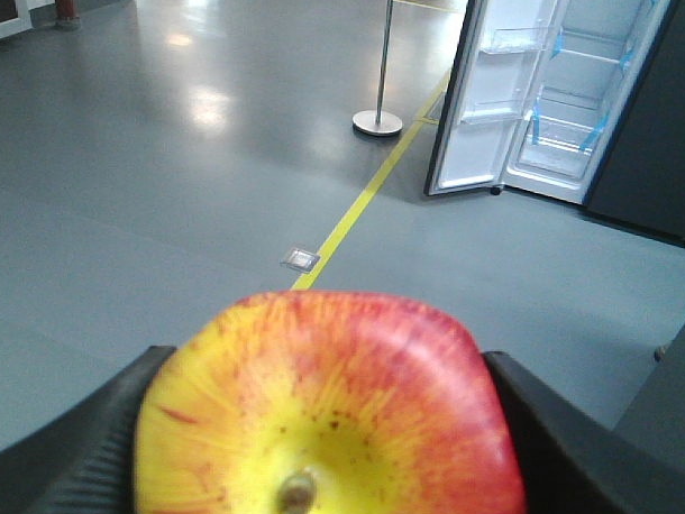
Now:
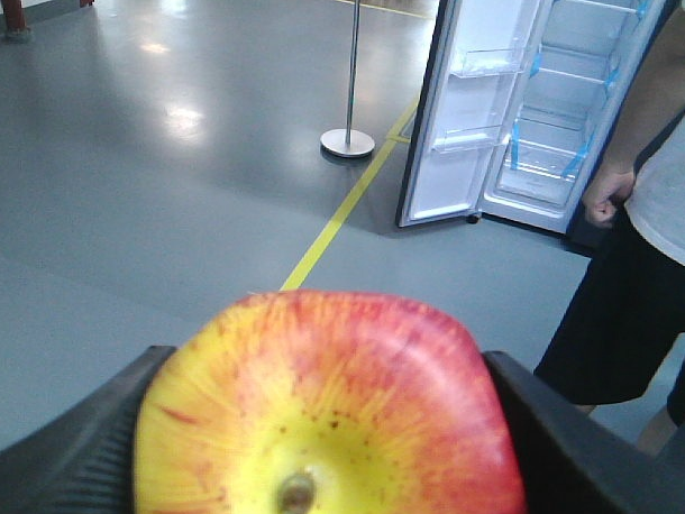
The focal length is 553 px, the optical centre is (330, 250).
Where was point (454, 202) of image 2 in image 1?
[479, 173]
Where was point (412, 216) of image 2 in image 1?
[441, 184]
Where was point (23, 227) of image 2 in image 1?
[87, 189]
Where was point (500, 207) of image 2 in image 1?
[521, 179]
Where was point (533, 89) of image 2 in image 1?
[553, 70]
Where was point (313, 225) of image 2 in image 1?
[348, 193]
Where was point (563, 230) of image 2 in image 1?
[580, 201]
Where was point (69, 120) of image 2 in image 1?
[118, 99]
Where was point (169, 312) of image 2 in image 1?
[224, 262]
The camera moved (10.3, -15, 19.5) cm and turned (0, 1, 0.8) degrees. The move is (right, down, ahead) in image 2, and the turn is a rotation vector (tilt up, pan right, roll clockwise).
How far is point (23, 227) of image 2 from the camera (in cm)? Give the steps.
Same point in image 1: (87, 189)
Lens distortion: small
Corrected for the turn = (87, 189) rotated by (0, -1, -0.8) degrees = (75, 192)
Disparity in x = 75 − 23 = 52 px
Pixels from centre = 75 − 330 = -255 px
Depth = (focal length × move right − pixels from centre × move ahead) / disparity = (553 × 10.3 − (-255) × 19.5) / 52 = (5695.9 − (-4972.5)) / 52 = 10668.4 / 52 = 205.2 cm
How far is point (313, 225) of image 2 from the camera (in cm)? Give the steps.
Same point in image 1: (348, 193)
Lens distortion: small
Corrected for the turn = (348, 193) rotated by (0, -1, -0.8) degrees = (338, 193)
Disparity in y = 193 − 225 = -32 px
Pixels from centre = 193 − 250 = -57 px
Depth = (focal length × move down − pixels from centre × move ahead) / disparity = (553 × (-15) − (-57) × 19.5) / (-32) = (-8295 − (-1111.5)) / (-32) = -7183.5 / (-32) = 224.5 cm
